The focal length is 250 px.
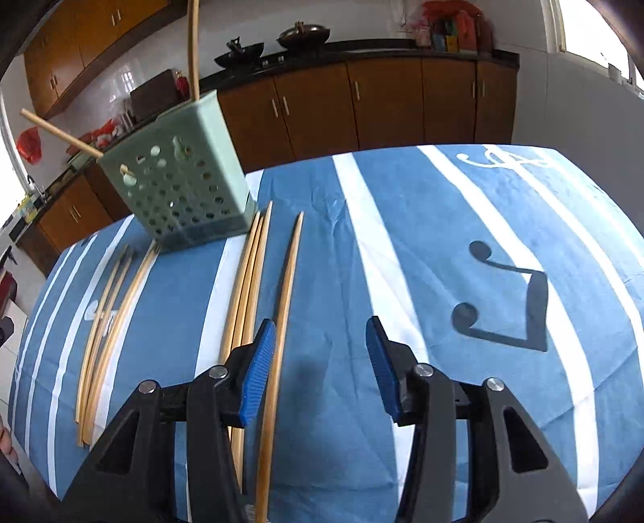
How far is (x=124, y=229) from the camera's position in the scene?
338mm

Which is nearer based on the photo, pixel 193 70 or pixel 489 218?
pixel 193 70

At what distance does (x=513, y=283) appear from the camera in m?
0.154

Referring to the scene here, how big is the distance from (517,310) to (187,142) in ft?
0.956

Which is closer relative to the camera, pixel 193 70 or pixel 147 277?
pixel 193 70

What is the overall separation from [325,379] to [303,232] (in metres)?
0.139

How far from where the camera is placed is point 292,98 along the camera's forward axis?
1085 mm

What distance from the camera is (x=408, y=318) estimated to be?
157 millimetres

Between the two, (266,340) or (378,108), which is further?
(378,108)

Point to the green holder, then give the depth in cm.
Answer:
(181, 189), 20.3 cm

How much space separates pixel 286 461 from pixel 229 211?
0.218 meters

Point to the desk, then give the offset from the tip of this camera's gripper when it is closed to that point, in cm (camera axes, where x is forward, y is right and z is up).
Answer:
(403, 262), offset (6.2, 6.4, 3.6)

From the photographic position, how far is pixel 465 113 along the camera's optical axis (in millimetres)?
1136

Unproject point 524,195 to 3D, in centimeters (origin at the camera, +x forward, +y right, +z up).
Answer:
(22.3, 25.0, 8.1)

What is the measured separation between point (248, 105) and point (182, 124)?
47.33 inches

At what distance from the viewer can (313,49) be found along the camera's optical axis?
3.496ft

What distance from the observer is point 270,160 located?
1.345 metres

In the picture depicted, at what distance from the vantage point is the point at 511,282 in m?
0.156

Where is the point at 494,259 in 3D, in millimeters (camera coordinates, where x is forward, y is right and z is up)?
(174, 146, 2)
